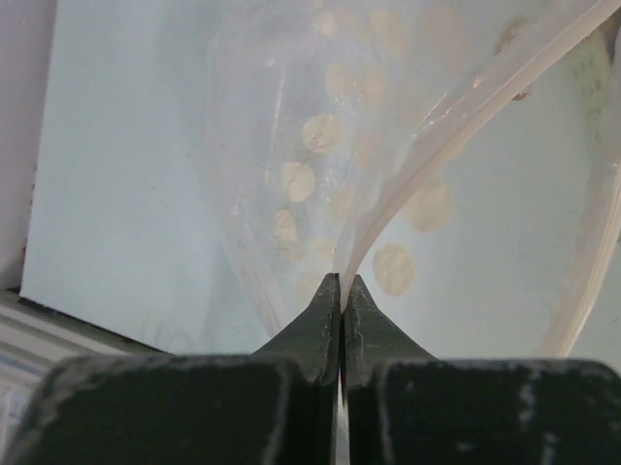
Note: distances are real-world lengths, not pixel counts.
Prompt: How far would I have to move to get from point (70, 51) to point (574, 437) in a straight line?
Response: 48.4 centimeters.

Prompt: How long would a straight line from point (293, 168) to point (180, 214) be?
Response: 12.1 centimeters.

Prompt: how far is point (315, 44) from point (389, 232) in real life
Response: 15.7 centimeters.

